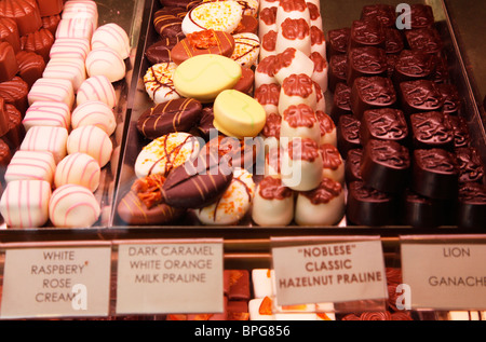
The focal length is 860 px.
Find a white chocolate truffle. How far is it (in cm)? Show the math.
Pixel: (166, 153)
Opposite edges: (134, 167), (197, 139)
Apparent span = √((197 − 134)² + (167 − 139)²) = 69 px
True span ≈ 4.3 cm
Distance = focal length × true span / apparent span = 860 × 4.3 / 69 = 53.6 cm
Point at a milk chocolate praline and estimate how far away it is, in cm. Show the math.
Pixel: (198, 181)
Opposite edges: (164, 199), (229, 166)
Apparent span = √((229 − 164)² + (199 − 166)²) = 73 px
True span ≈ 4.1 cm
Distance = focal length × true span / apparent span = 860 × 4.1 / 73 = 48.3 cm
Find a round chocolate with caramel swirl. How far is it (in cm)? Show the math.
Pixel: (170, 118)
Opposite edges: (137, 128), (201, 107)
Apparent span = √((201 − 137)² + (128 − 107)²) = 67 px
True span ≈ 4.3 cm
Distance = focal length × true span / apparent span = 860 × 4.3 / 67 = 55.2 cm
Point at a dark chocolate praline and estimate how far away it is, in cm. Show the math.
Pixel: (386, 165)
Opposite edges: (373, 139), (397, 191)
Apparent span = √((397 − 373)² + (191 − 139)²) = 57 px
True span ≈ 3.2 cm
Distance = focal length × true span / apparent span = 860 × 3.2 / 57 = 48.3 cm
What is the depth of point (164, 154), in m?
0.53
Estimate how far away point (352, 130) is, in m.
0.54
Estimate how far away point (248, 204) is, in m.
0.51
